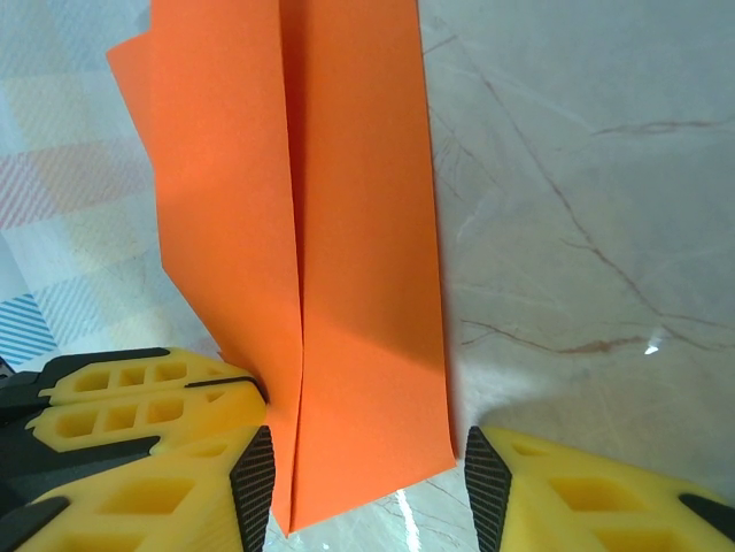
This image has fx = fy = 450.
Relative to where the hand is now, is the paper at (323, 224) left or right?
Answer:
For the paper at (323, 224), it's left.
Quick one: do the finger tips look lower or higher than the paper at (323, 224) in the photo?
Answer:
In the photo, the finger tips appear lower than the paper at (323, 224).
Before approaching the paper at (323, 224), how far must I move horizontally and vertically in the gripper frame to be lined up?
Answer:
Shift 1.0 cm to the left and 3.9 cm up.
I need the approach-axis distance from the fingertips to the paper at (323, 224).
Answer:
Roughly 2.6 cm.
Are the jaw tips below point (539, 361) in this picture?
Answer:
Yes.
